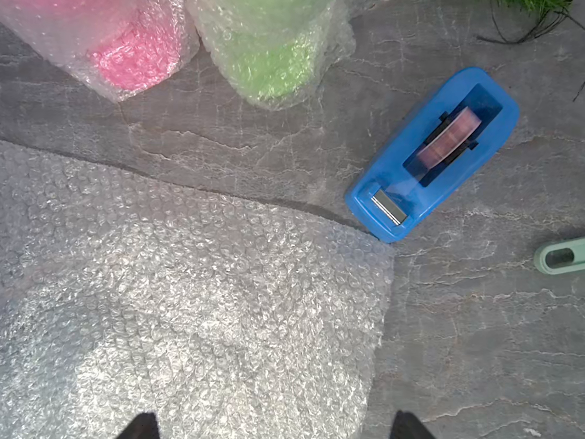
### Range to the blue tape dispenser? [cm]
22.8 centimeters.

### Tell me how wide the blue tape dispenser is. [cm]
5.5 centimeters.

